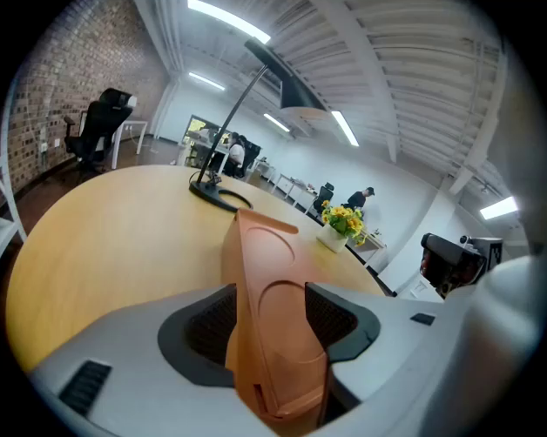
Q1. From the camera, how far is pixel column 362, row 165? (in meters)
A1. 2.93 metres

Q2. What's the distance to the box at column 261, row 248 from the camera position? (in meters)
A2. 0.18 metres

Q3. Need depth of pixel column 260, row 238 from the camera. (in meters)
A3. 0.20 metres

